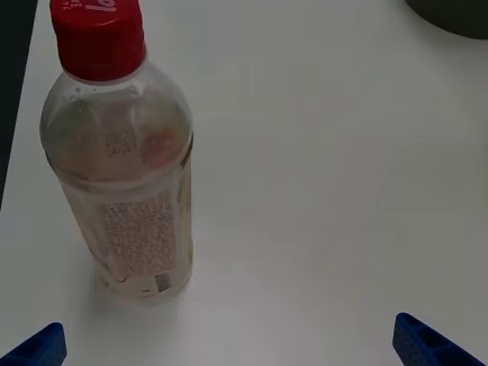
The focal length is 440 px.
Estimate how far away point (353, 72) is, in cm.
44.5
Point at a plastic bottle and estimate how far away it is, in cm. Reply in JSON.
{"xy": [122, 146], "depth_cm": 17.2}
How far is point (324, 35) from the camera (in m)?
0.474
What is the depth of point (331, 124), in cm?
40.4
